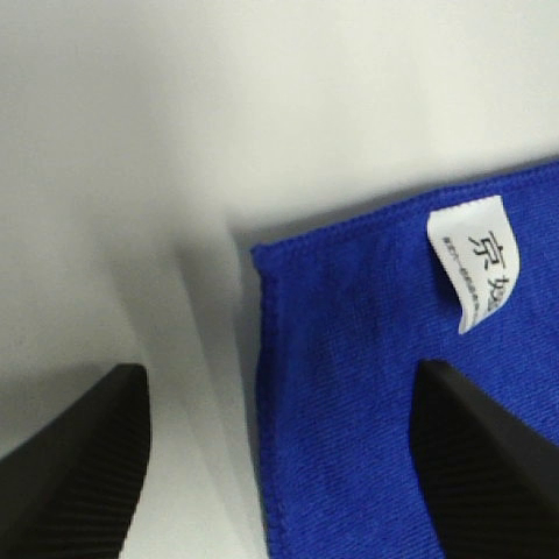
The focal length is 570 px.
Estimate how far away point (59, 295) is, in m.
0.120
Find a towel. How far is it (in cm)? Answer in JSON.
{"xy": [373, 386], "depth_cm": 14.8}
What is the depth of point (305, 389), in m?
0.141
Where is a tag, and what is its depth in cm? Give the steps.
Location: (474, 262)
Edge pixels: (460, 204), (495, 310)
Apparent size = sqrt((495 - 460)^2 + (310 - 204)^2) = 112 px
Real size ≈ 3.0 cm
Depth = focal length * real size / apparent size = 570 * 3.0 / 112 = 15.3 cm
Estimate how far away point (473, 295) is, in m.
0.147
